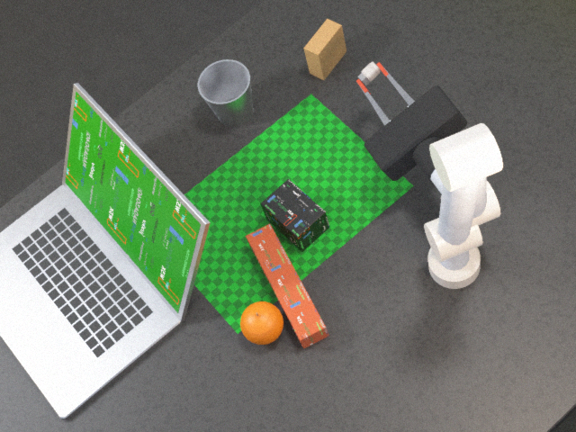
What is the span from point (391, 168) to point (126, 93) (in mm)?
1399

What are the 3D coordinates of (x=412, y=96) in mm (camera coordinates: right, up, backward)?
(212, 202, -1653)

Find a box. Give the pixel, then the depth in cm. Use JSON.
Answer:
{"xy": [325, 49], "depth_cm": 164.6}

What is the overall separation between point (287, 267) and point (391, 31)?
498 millimetres

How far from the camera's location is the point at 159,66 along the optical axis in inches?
106.52

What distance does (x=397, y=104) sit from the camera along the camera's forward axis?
1.651 meters

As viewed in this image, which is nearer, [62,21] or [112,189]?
[112,189]

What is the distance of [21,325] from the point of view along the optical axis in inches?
61.50

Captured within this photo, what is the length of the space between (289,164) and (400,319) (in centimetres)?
33.6

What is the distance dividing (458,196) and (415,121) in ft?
0.902

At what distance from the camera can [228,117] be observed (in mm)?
1648

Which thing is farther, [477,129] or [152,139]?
[152,139]

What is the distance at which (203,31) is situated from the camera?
2736 mm

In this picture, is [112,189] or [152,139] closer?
[112,189]

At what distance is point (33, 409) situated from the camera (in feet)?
4.933

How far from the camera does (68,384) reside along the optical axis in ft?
4.922

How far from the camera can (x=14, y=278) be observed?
5.264 feet

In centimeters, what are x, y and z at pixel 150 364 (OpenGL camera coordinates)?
(-21.2, -23.0, -150.6)
